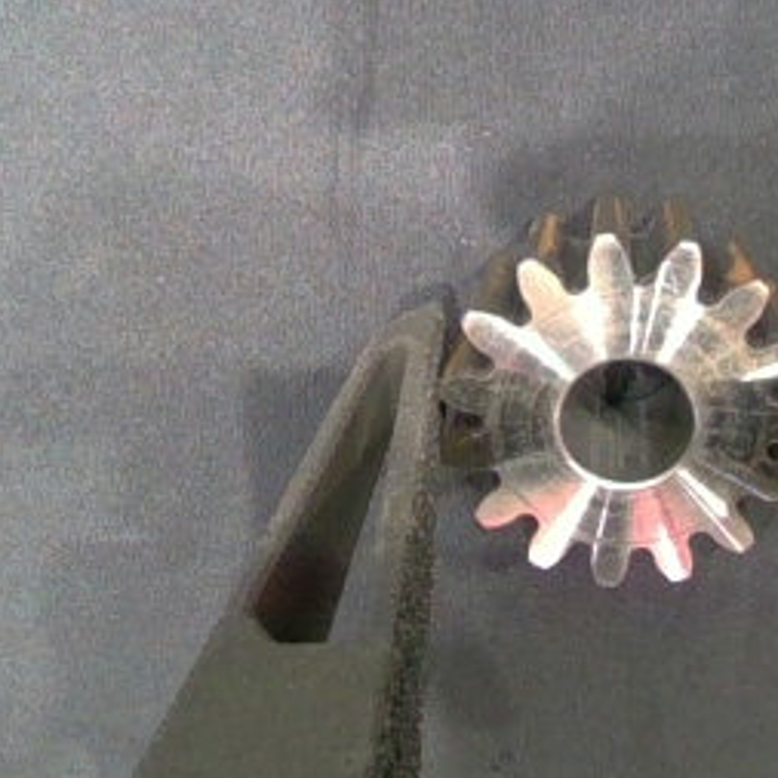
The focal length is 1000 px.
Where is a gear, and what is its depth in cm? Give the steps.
Location: (641, 416)
Edges: (621, 240), (634, 547)
Size in pixels = sqrt((634 - 621)**2 + (547 - 240)**2) = 307 px
Actual size ~ 3.5 cm
Distance = focal length * actual size / size in pixels = 1000 * 3.5 / 307 = 11.4 cm
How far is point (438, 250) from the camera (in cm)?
12.8
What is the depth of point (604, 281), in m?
0.110
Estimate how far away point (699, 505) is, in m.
0.114
